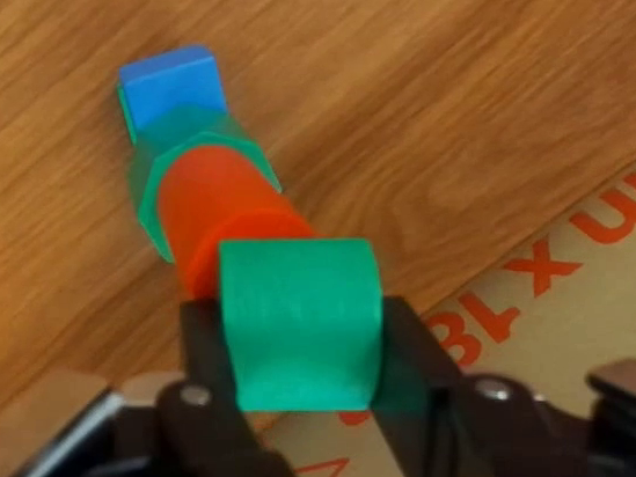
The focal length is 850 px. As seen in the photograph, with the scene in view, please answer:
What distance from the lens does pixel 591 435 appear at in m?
0.13

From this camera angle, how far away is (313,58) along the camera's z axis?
1.019 feet

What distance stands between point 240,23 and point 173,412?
0.21 m

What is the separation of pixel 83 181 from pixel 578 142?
7.41 inches

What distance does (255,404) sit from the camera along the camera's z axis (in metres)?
0.16

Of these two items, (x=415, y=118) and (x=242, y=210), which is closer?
(x=242, y=210)

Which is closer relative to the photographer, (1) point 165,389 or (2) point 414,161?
(1) point 165,389

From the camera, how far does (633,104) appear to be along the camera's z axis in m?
0.35

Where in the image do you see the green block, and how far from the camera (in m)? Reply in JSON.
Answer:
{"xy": [304, 325], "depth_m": 0.157}

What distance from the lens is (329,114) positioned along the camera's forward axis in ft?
1.05

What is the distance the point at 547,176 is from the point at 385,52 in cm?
8.3

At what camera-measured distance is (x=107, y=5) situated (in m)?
0.28

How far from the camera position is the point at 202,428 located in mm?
115

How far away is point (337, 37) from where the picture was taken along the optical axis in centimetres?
31.0

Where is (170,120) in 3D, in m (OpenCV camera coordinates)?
(-0.044, -0.035, 0.251)

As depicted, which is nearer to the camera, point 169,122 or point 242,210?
point 242,210

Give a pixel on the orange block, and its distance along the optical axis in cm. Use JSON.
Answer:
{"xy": [223, 206], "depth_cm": 19.1}

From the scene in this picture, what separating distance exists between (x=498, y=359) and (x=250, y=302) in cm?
20.1

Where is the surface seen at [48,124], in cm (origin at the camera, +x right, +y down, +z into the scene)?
(-9.6, -4.1, 29.3)
